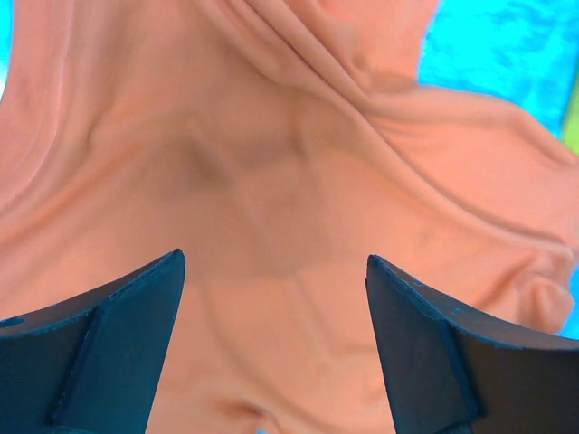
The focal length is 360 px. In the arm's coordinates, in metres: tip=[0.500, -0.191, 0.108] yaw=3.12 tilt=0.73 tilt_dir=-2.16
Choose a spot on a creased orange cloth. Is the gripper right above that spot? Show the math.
Creased orange cloth: pixel (272, 181)
Where the gripper would land: (218, 210)
Offset right in the image ≈ 0.038 m
Offset up in the image ≈ 0.017 m
Image right, in the arm's axes = (cos(yaw), sin(yaw)) = (cos(3.12), sin(3.12)) = (-1.000, 0.022)
Image up, in the arm's axes = (-sin(yaw), cos(yaw)) = (-0.022, -1.000)
Move = offset right · image right + offset up · image up = 0.038 · (-1.000, 0.022) + 0.017 · (-0.022, -1.000) = (-0.038, -0.016) m
New position = tip + move = (0.500, -0.191) + (-0.038, -0.016) = (0.462, -0.207) m
Length of the move = √((-0.038)² + (-0.016)²) = 0.041 m
Lined up (within 0.02 m)? 0.041 ≥ 0.02, so no
